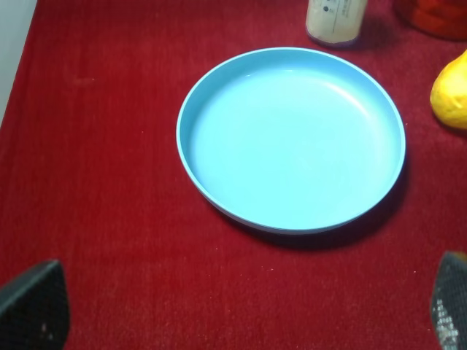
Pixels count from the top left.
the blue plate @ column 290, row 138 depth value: 44 cm
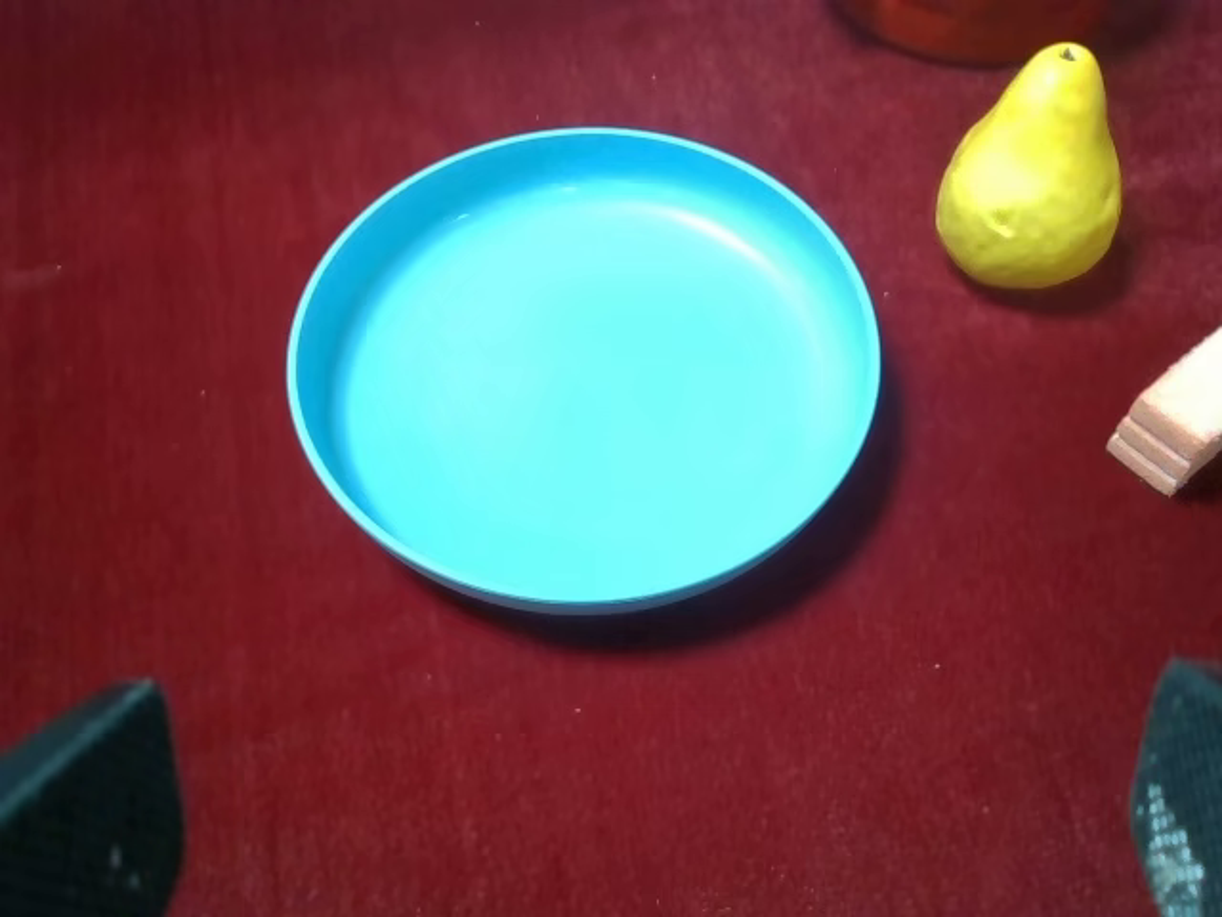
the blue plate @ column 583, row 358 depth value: 45 cm
